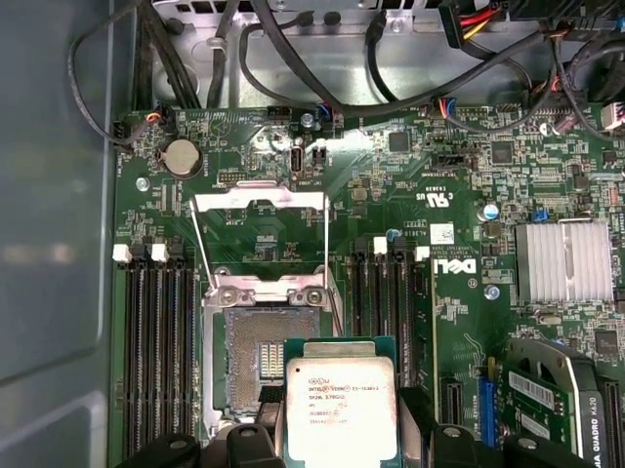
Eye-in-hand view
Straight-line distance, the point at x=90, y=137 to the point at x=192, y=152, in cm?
5.2 cm

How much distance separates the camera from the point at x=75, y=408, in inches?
7.4 in

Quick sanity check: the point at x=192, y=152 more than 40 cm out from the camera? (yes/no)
no

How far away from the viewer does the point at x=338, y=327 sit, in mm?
209 mm

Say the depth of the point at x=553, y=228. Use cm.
20.5 cm

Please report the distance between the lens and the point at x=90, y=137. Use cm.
20.1 cm

